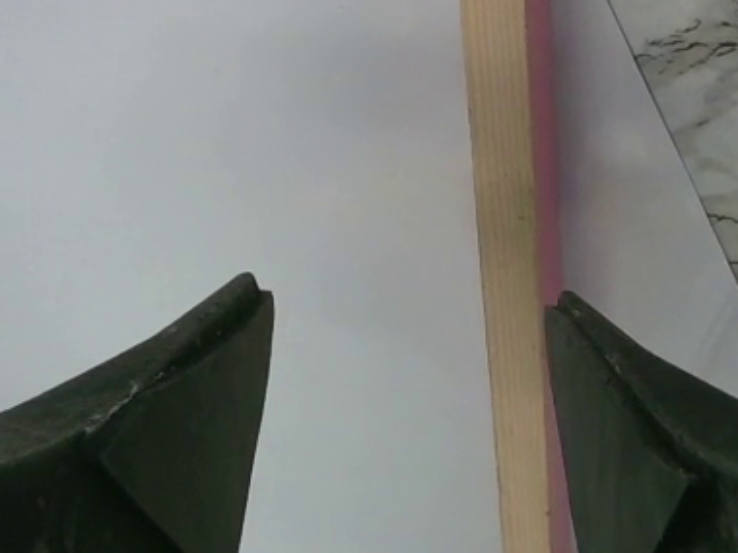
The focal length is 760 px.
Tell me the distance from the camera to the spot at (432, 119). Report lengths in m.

0.205 m.

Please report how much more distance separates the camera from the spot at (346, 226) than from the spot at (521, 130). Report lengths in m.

0.060 m.

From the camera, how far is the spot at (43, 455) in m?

0.074 m.

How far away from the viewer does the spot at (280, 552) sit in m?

0.318 m.

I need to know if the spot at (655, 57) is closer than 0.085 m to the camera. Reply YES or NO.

NO.

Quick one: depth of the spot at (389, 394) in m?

0.255 m.

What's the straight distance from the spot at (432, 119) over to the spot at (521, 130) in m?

0.037 m.

